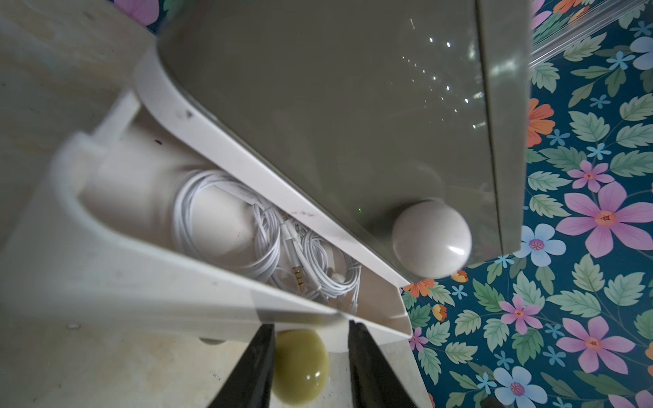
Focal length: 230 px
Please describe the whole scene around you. A small drawer unit stands on a pale, worn-looking surface, with one white drawer pulled open to show bundled white cables. The drawer's yellowish knob is between my two dark gripper fingers, and a greyish front with a white knob is next to it. Behind the unit is a dark blue-green background patterned with pink, orange and pale blue flowers and green leaves.
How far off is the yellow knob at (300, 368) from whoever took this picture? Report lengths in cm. Approx. 8.0 cm
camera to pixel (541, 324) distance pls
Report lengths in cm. Approx. 50.7 cm
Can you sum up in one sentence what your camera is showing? I see an open white drawer with coiled white cables inside, part of a small unit with round knobs, and my dark gripper fingers are at the bottom of the view.
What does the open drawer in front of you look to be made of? White plastic
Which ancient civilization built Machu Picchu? The Inca
